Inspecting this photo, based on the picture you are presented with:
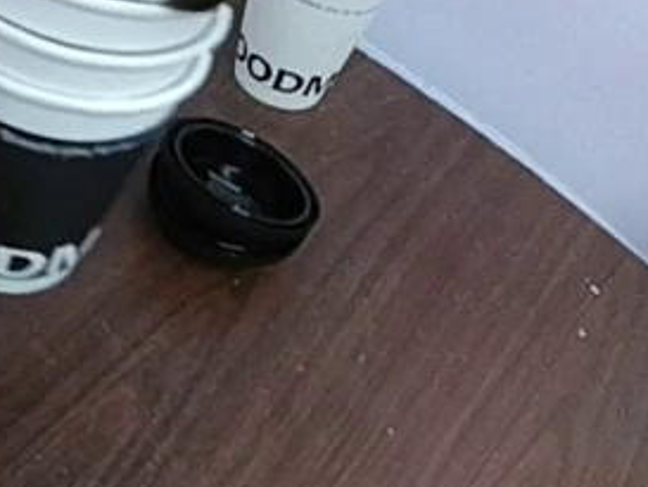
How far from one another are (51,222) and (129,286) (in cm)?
13.5

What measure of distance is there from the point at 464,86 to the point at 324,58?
0.191 metres

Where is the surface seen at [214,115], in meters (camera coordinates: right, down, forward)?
(-0.066, -0.080, 0.488)

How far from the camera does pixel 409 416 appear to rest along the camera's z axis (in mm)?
399

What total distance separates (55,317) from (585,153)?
17.13 inches

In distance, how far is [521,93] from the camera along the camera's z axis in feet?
2.021

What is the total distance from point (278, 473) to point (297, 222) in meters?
0.125

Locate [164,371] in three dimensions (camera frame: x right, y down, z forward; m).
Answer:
(-0.074, 0.059, 0.364)

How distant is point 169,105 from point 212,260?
17.8 cm

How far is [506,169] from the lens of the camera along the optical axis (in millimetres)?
564

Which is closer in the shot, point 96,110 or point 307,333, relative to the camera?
point 96,110

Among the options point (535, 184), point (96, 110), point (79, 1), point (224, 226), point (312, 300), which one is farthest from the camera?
point (535, 184)

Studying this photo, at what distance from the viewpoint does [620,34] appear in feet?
1.804

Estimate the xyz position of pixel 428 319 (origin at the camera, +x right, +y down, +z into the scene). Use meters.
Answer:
(0.059, 0.042, 0.445)

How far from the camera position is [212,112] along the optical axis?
19.29 inches

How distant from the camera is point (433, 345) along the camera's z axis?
434 millimetres

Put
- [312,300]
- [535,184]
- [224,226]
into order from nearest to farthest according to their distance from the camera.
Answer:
[224,226] → [312,300] → [535,184]

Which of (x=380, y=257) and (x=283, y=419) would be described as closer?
(x=283, y=419)

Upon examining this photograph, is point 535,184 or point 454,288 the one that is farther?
point 535,184

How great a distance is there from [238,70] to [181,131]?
4.70 inches

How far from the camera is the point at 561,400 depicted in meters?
0.446

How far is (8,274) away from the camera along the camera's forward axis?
272 mm

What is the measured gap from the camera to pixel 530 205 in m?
0.549
